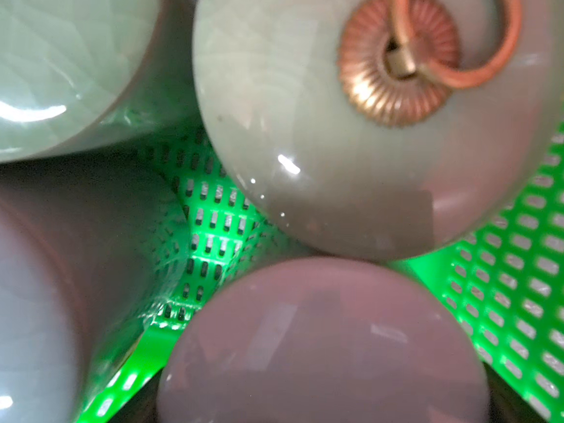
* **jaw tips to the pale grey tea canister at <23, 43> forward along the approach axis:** 6 millimetres
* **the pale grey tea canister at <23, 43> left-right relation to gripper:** left
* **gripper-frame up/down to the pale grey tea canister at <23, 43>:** up 84 millimetres
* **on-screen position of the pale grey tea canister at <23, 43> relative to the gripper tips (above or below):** above
